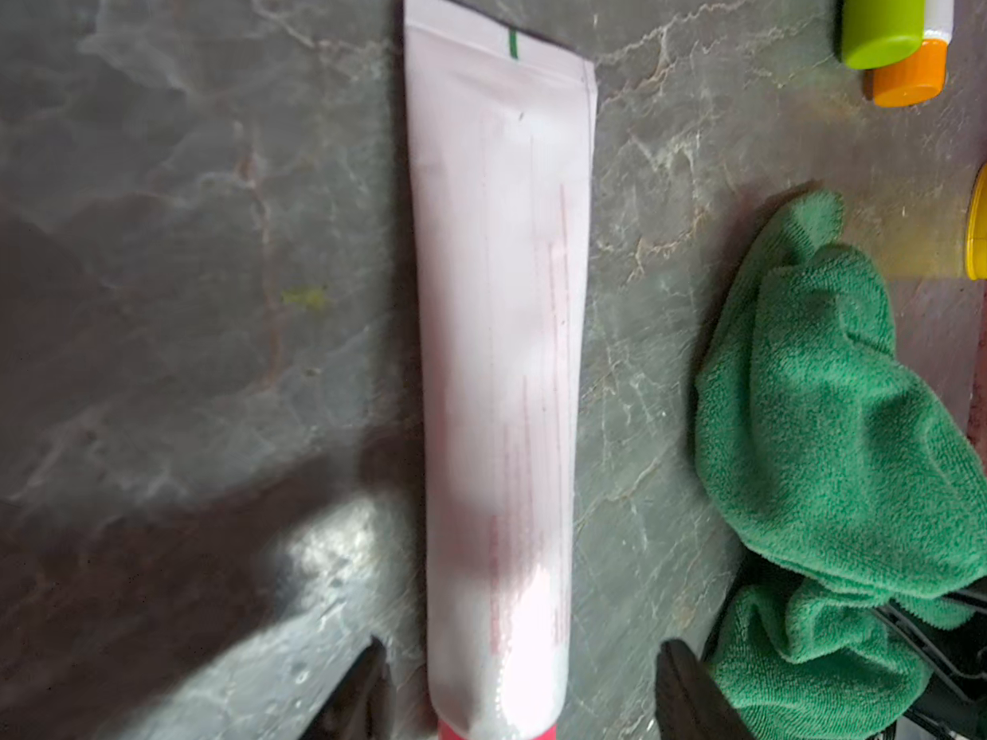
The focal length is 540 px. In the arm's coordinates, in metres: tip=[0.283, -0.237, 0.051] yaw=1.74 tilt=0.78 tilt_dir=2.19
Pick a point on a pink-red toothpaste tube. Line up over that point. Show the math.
Pink-red toothpaste tube: at (501, 92)
Going straight down, the gripper lands at: (461, 614)
Error right in the picture ≈ 0.018 m
Error up in the picture ≈ 0.099 m
Picture right, in the arm's axes = (cos(yaw), sin(yaw)) = (cos(1.74), sin(1.74)) = (-0.168, 0.986)
Picture up, in the arm's axes = (-sin(yaw), cos(yaw)) = (-0.986, -0.168)
Move = error right × picture right + error up × picture up = 0.018 × (-0.168, 0.986) + 0.099 × (-0.986, -0.168) = (-0.101, 0.001) m
Target = tip + move = (0.283, -0.237) + (-0.101, 0.001) = (0.182, -0.236) m
Distance to move = √((-0.101)² + 0.001²) = 0.101 m
Lined up before moving (within 0.02 m)? 0.101 ≥ 0.02, so no
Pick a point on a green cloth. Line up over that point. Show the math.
Green cloth: at (836, 460)
Going straight down, the gripper lands at: (461, 614)
Error right in the picture ≈ 0.129 m
Error up in the picture ≈ 0.008 m
Picture right, in the arm's axes = (cos(yaw), sin(yaw)) = (cos(1.74), sin(1.74)) = (-0.168, 0.986)
Picture up, in the arm's axes = (-sin(yaw), cos(yaw)) = (-0.986, -0.168)
Move = error right × picture right + error up × picture up = 0.129 × (-0.168, 0.986) + 0.008 × (-0.986, -0.168) = (-0.030, 0.126) m
Target = tip + move = (0.283, -0.237) + (-0.030, 0.126) = (0.253, -0.111) m
Distance to move = √((-0.030)² + 0.126²) = 0.130 m
Lined up before moving (within 0.02 m)? 0.130 ≥ 0.02, so no
